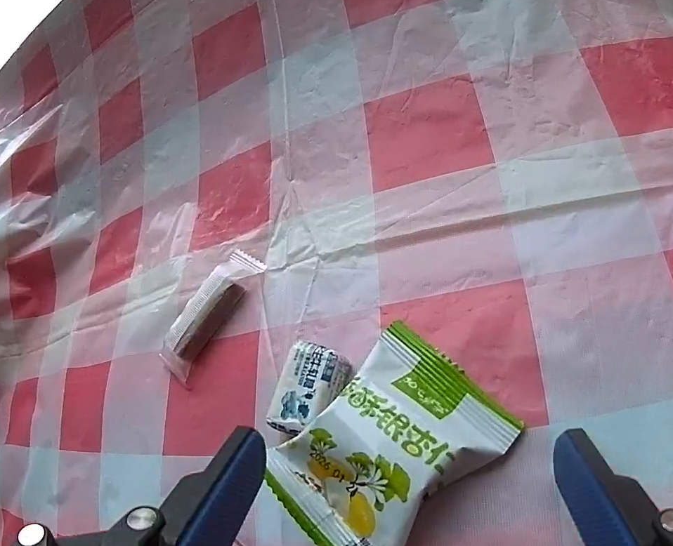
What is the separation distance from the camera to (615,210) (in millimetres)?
141

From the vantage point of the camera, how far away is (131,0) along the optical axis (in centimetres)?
28.4

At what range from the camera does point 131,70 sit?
0.30 metres

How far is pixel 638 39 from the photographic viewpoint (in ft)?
0.50

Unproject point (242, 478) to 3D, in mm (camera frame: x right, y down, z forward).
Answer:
(-24, 48, 94)

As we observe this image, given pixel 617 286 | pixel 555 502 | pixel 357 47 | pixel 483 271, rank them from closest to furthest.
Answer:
pixel 555 502 < pixel 617 286 < pixel 483 271 < pixel 357 47

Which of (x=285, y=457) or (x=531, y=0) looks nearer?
(x=285, y=457)

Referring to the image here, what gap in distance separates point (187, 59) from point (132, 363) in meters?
0.21

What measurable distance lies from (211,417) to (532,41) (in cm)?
23.6

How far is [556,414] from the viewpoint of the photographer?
121 millimetres

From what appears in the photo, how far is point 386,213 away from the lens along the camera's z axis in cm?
18.8

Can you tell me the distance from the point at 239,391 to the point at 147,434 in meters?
0.06

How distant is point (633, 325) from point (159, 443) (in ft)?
0.69

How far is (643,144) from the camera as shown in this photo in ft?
0.47

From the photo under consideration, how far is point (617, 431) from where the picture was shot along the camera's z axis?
10.8cm

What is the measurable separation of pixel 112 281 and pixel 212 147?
0.11 meters

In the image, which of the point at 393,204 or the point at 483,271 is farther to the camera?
the point at 393,204

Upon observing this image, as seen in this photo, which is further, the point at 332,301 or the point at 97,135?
the point at 97,135

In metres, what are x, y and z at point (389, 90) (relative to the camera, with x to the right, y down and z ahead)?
(0.024, -0.095, 0.209)

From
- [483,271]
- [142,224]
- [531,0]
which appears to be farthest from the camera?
[142,224]

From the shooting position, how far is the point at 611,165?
0.15 metres

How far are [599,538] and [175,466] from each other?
17.5cm

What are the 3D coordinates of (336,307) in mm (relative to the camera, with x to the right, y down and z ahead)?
(0, 14, 178)
